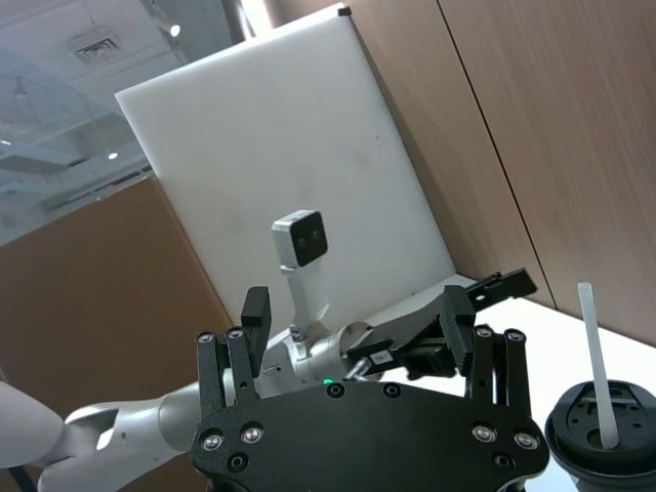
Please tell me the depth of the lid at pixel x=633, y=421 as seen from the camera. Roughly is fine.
271 mm.
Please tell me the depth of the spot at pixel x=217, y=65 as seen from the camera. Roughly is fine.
799 mm.
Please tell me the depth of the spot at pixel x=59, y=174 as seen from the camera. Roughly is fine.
2800 mm.
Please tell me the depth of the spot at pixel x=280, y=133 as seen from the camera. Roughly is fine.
852 mm.
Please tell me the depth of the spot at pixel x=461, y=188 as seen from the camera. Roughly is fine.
754 mm.
